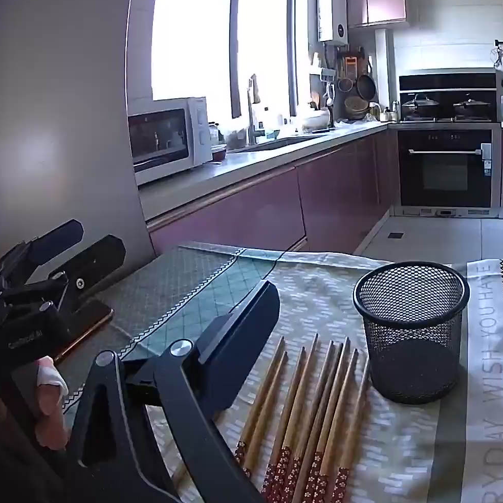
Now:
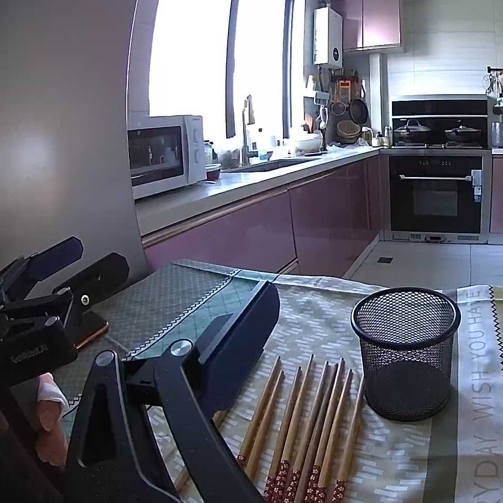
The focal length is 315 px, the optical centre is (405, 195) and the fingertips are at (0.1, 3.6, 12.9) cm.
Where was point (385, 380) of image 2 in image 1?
[390, 361]
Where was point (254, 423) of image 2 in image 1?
[255, 408]
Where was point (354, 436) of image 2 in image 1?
[358, 421]
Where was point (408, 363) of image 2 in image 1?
[414, 342]
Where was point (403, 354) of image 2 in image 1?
[409, 333]
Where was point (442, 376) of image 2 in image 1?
[450, 355]
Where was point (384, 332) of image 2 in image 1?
[389, 310]
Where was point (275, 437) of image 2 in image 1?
[276, 422]
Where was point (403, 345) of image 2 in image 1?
[409, 323]
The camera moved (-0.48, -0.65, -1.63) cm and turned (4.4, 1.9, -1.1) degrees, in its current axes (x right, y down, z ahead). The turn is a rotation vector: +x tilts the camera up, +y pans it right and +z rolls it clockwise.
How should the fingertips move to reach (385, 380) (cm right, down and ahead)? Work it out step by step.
Same point in image 1: (390, 361)
Lens distortion: too large to triangulate
Estimated depth ≈ 22.3 cm
Right of the camera ≈ -1.6 cm
Down from the camera ≈ 15.0 cm
Offset = (right, down, depth) − fingertips = (-1.6, 15.0, 22.3) − (0.1, 3.6, 12.9) = (-1.7, 11.4, 9.4) cm
Between the fingers? no
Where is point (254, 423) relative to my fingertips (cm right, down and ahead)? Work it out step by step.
Same point in image 1: (255, 408)
Lens distortion: too large to triangulate
Estimated depth ≈ 20.3 cm
Right of the camera ≈ -13.6 cm
Down from the camera ≈ 20.5 cm
Offset = (right, down, depth) − fingertips = (-13.6, 20.5, 20.3) − (0.1, 3.6, 12.9) = (-13.7, 16.9, 7.4) cm
Between the fingers? no
